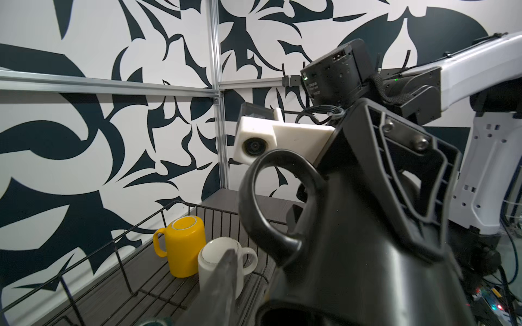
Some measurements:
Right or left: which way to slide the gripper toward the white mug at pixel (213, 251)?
left
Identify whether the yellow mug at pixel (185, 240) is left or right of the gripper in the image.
left
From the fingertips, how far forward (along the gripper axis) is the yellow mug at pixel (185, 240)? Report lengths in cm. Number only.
20.4
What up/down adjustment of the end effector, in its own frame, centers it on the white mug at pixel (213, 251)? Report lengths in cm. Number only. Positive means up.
-22.2
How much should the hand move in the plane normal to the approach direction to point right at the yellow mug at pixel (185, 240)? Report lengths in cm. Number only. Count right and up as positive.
-16.9, -23.1
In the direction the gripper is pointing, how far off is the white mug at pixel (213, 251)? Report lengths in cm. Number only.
17.2
